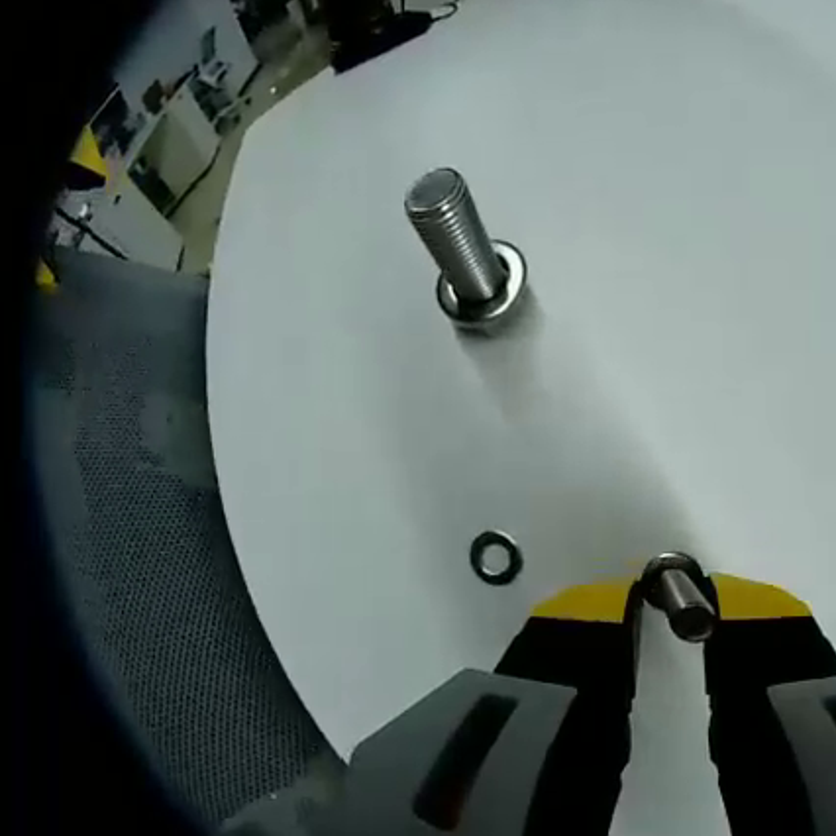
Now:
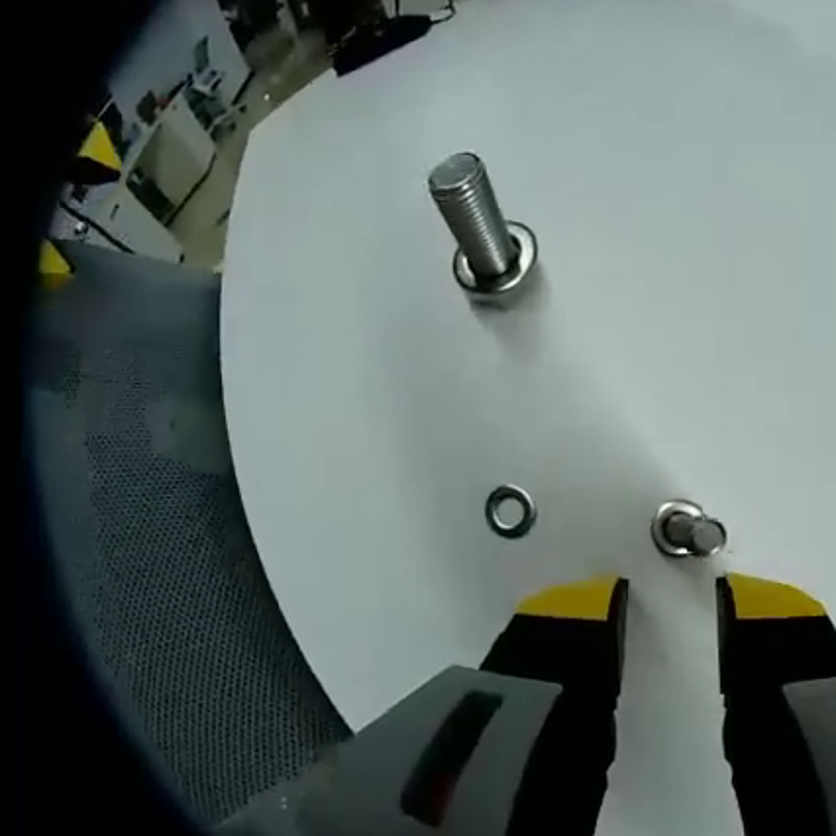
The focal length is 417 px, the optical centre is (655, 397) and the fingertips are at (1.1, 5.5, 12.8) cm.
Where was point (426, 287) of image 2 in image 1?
[412, 306]
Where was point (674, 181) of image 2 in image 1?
[676, 196]
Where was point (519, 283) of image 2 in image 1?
[507, 309]
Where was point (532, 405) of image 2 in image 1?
[521, 441]
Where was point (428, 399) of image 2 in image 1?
[412, 430]
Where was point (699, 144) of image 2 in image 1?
[704, 155]
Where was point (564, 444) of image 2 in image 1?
[554, 484]
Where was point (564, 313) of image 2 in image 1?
[556, 341]
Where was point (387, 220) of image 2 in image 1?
[373, 232]
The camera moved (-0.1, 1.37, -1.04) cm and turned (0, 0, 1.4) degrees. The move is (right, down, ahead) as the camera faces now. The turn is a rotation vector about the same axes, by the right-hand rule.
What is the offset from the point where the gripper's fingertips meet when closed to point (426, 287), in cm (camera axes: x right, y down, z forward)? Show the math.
Same point in image 1: (412, 306)
Lens distortion: too large to triangulate
Depth ~ 16.4 cm
Right of the camera ~ -10.4 cm
Down from the camera ~ -5.0 cm
Offset = (right, down, depth) - fingertips = (-10.4, -5.0, 16.4) - (1.1, 5.5, 12.8) = (-11.5, -10.5, 3.6) cm
Between the fingers? no
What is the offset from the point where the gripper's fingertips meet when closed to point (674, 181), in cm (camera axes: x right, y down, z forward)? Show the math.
Same point in image 1: (676, 196)
Lens distortion: too large to triangulate
Depth ~ 18.9 cm
Right of the camera ~ 0.9 cm
Down from the camera ~ -10.8 cm
Offset = (right, down, depth) - fingertips = (0.9, -10.8, 18.9) - (1.1, 5.5, 12.8) = (-0.2, -16.3, 6.1) cm
Between the fingers? no
